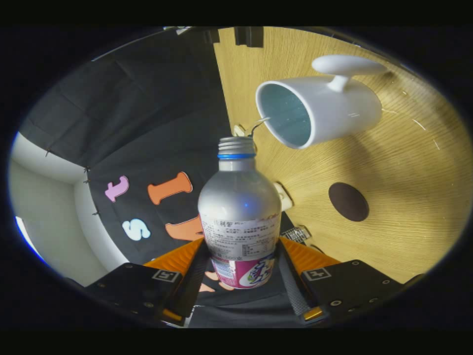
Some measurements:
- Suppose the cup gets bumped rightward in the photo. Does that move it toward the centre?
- no
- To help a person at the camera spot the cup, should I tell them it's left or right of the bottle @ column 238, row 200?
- right
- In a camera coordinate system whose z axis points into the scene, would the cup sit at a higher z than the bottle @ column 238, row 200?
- no
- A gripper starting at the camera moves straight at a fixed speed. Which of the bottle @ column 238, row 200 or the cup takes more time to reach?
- the bottle
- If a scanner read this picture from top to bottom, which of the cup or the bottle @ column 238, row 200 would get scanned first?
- the cup
